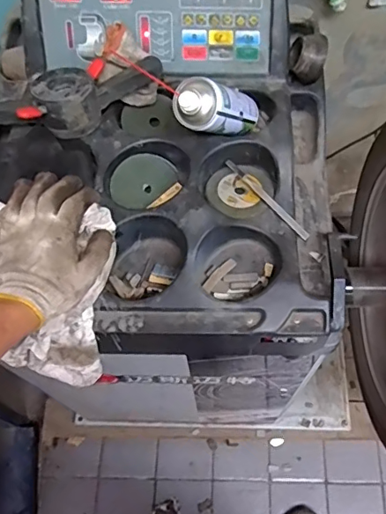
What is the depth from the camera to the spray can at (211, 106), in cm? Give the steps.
Edges: (173, 95), (258, 123)
Actual size across the line of sight: about 12.3 cm
Size in pixels = sqrt((258 - 173)^2 + (123 - 95)^2) = 89 px
Focal length: about 500 px
Distance from the camera = focal length * actual size / size in pixels = 500 * 12.3 / 89 = 69.1 cm
